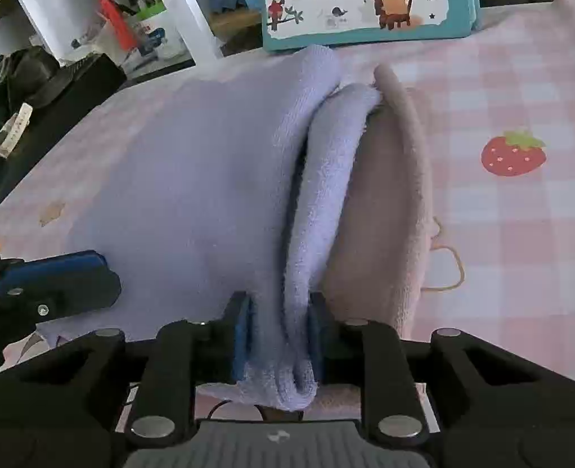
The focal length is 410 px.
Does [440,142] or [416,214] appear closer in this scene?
[416,214]

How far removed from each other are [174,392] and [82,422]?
17 mm

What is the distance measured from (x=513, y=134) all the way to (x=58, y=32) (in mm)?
892

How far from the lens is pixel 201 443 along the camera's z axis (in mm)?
55

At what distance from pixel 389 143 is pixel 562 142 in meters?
0.113

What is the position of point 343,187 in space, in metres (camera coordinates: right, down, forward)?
(0.020, -0.017, 0.152)

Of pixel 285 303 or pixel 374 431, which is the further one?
pixel 285 303

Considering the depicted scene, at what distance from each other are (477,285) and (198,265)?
0.114 metres

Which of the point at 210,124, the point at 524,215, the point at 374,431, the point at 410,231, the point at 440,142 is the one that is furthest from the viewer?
the point at 440,142

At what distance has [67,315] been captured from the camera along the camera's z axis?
16.3 cm

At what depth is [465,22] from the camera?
0.323m

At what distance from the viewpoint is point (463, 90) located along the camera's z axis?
0.267 m

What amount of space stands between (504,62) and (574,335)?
0.764ft

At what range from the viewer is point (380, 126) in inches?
7.23

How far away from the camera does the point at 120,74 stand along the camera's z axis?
0.678 meters

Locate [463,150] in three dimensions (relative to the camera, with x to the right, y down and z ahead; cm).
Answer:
(10.2, -4.7, 22.5)

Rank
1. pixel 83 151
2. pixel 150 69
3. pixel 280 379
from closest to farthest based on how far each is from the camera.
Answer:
pixel 280 379 → pixel 83 151 → pixel 150 69

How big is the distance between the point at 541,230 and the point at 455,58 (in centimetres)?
20.0

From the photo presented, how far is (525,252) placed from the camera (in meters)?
0.162

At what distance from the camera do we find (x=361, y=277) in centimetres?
13.8

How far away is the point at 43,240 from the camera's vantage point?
13.68 inches

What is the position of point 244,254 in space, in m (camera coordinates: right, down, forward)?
(-0.015, 0.007, 0.149)

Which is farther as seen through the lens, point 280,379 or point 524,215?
point 524,215
